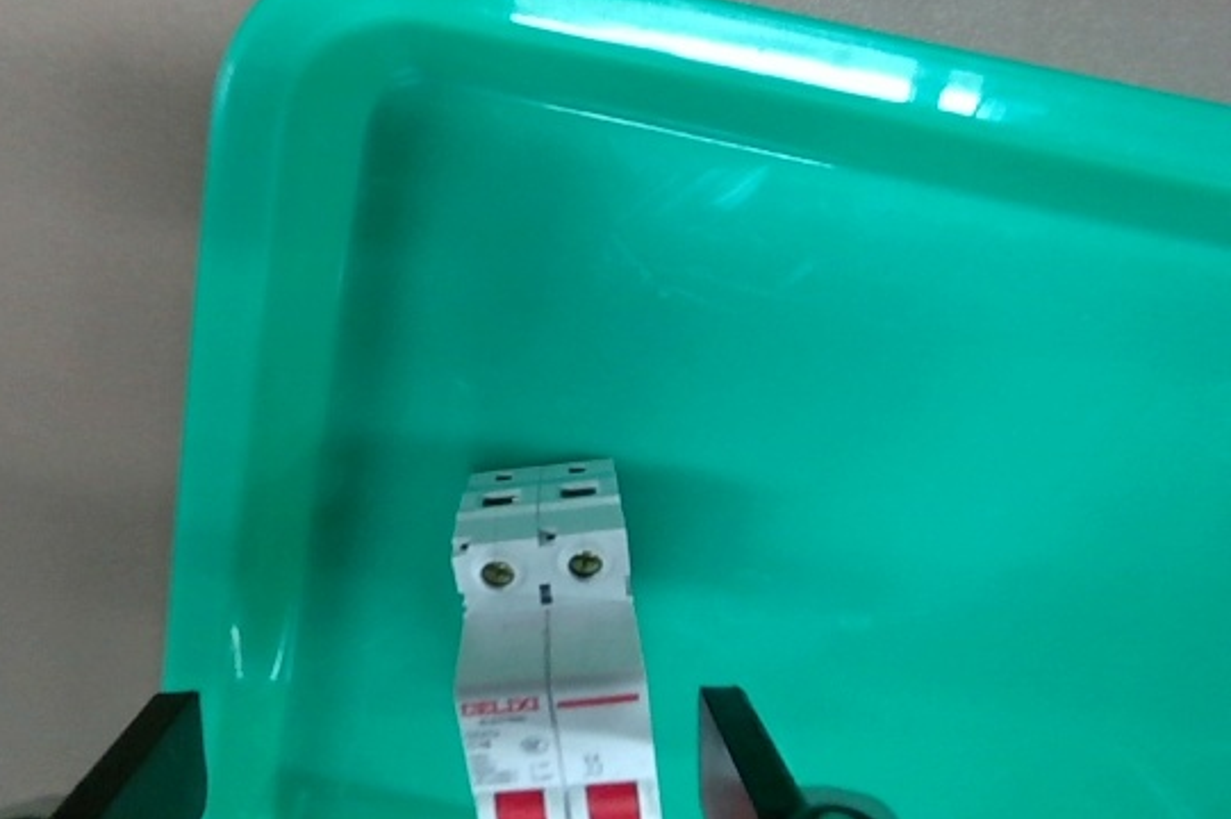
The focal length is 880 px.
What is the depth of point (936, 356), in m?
0.202
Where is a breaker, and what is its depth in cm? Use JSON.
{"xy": [551, 658], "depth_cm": 16.6}
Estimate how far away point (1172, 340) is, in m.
0.198
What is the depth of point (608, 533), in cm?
17.7
